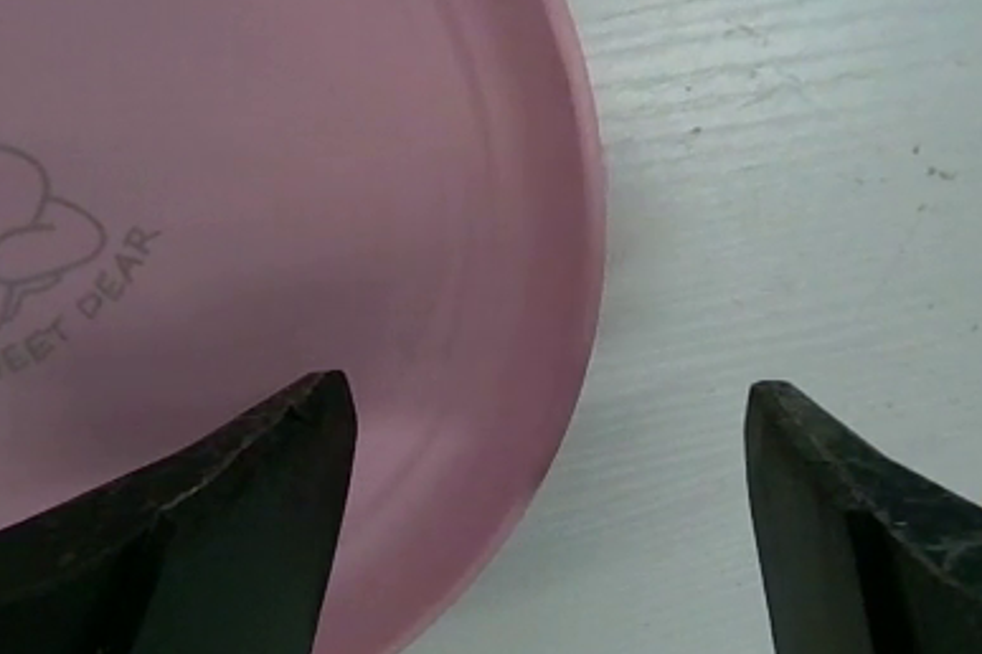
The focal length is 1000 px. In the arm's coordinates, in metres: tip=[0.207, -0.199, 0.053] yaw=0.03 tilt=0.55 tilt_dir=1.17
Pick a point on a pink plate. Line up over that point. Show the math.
Pink plate: pixel (189, 89)
Spot straight below the gripper: (526, 360)
Error right in the image ≈ -0.048 m
Error up in the image ≈ 0.042 m
Image right, in the arm's axes = (cos(yaw), sin(yaw)) = (cos(0.03), sin(0.03)) = (1.000, 0.030)
Image up, in the arm's axes = (-sin(yaw), cos(yaw)) = (-0.030, 1.000)
Move = error right * image right + error up * image up = -0.048 * (1.000, 0.030) + 0.042 * (-0.030, 1.000) = (-0.049, 0.041) m
New position = tip + move = (0.207, -0.199) + (-0.049, 0.041) = (0.158, -0.158) m
Distance to move = sqrt((-0.049)^2 + 0.041^2) = 0.064 m
Lined up already (within 0.02 m)? 0.064 >= 0.02, so no
